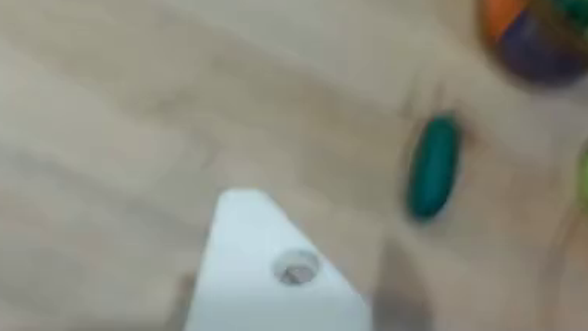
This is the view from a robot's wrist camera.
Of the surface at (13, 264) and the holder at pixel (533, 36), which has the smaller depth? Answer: Should be the surface at (13, 264).
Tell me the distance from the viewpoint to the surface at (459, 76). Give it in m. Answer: Close to 0.556 metres.
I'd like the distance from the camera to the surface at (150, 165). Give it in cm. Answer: Its depth is about 44.6 centimetres.
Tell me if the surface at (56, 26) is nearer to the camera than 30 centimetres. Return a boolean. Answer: False
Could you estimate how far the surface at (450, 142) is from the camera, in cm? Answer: Estimated at 47.6 centimetres.
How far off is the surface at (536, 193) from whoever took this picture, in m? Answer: Roughly 0.520 metres.
